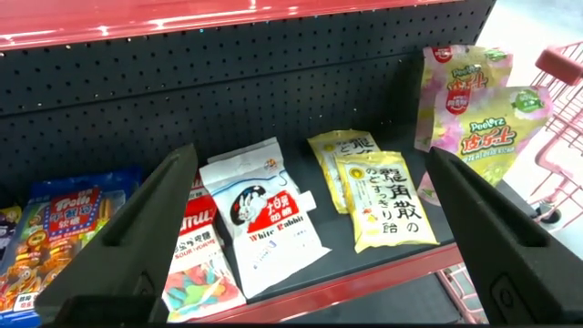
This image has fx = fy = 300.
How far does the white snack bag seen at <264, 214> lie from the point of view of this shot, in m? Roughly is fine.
The camera is 0.46 m from the white snack bag seen at <264, 214>.

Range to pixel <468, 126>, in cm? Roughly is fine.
43 cm or so.

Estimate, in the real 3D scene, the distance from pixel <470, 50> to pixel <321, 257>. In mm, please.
My estimate is 455 mm.

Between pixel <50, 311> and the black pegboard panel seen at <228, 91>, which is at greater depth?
Probably the black pegboard panel seen at <228, 91>.

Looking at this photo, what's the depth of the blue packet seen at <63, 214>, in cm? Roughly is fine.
I'd say 45 cm.

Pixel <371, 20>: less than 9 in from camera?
No.

